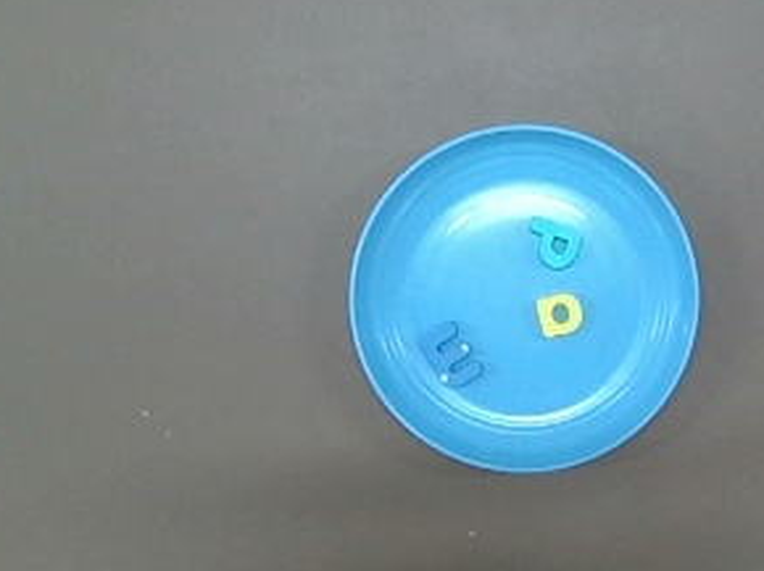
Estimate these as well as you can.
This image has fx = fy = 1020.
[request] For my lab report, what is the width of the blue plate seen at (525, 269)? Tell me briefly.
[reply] For the blue plate seen at (525, 269), the width is 19.7 cm.
